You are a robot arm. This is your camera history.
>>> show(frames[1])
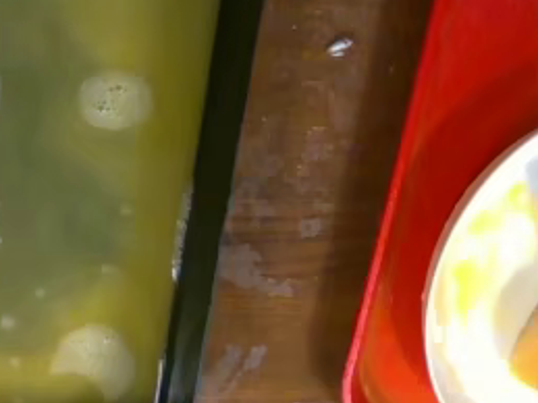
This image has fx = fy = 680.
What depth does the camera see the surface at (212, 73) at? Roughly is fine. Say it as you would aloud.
twenty-six centimetres
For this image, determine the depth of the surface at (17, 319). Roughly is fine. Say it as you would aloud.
twenty-seven centimetres
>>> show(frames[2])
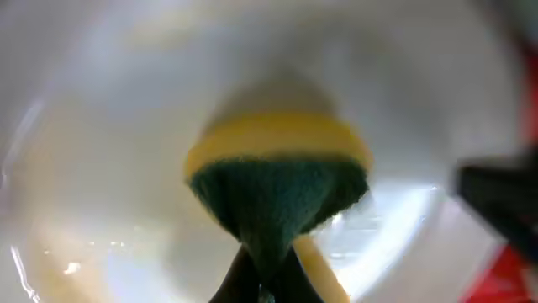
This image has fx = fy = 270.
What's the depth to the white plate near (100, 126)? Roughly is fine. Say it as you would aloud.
eight centimetres
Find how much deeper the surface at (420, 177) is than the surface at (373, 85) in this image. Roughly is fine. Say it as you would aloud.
two centimetres
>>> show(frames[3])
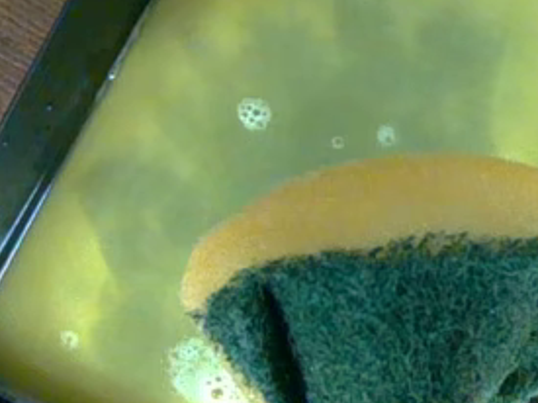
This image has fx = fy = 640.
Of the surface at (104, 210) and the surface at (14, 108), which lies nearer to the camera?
the surface at (14, 108)
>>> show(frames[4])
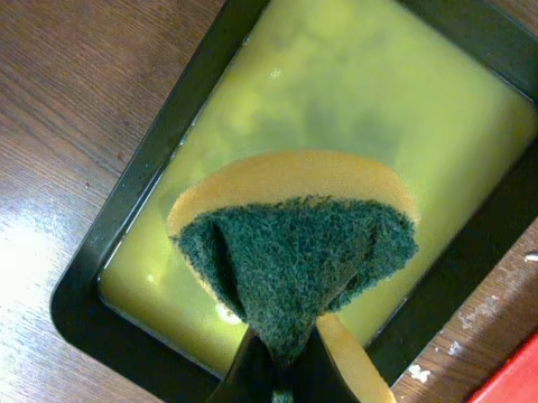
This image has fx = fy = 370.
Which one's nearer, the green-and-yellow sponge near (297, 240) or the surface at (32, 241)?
the green-and-yellow sponge near (297, 240)
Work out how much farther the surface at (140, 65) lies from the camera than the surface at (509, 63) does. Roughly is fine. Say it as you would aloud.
four centimetres
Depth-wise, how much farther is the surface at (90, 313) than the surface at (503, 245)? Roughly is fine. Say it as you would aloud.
five centimetres
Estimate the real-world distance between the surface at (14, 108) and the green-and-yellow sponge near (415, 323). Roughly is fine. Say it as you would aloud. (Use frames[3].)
sixteen centimetres
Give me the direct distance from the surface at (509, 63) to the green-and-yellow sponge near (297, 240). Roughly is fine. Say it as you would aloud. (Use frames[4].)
nineteen centimetres
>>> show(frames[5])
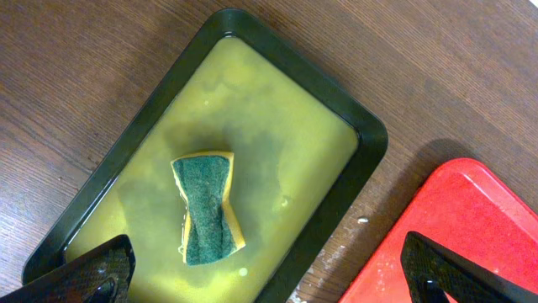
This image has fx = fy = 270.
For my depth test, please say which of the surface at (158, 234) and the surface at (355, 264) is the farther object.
the surface at (355, 264)
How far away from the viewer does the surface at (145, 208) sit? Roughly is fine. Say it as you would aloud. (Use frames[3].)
twenty-three centimetres
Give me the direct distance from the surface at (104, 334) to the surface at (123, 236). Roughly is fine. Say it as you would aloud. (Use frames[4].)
six centimetres
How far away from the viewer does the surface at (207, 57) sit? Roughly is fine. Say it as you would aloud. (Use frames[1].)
twenty-six centimetres
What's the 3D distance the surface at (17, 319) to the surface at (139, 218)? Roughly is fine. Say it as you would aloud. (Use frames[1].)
six centimetres
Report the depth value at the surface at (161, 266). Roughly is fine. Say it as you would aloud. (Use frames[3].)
twenty-four centimetres
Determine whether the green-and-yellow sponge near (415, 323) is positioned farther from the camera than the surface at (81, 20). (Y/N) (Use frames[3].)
N
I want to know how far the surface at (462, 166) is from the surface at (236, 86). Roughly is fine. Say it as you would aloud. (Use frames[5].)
twenty-six centimetres
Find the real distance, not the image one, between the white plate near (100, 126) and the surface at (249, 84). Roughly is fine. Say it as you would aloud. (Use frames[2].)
five centimetres
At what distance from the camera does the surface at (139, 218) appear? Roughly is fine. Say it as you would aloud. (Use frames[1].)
twenty-seven centimetres
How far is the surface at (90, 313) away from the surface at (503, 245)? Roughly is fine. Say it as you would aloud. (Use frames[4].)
twenty-five centimetres
